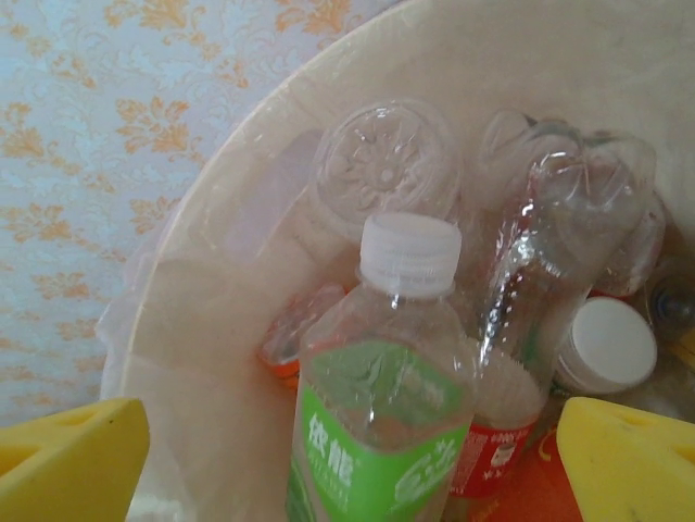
Checking: how far is the spot at pixel (x=647, y=198) from my camera right now? (Unit: cm)
20.6
distance from camera to the bin located at (x=205, y=326)? (Unit: cm)
21.6
Distance of the spot at pixel (x=424, y=387) from the lens? (Unit: cm)
14.3
Point to a green-label bottle.
(x=380, y=424)
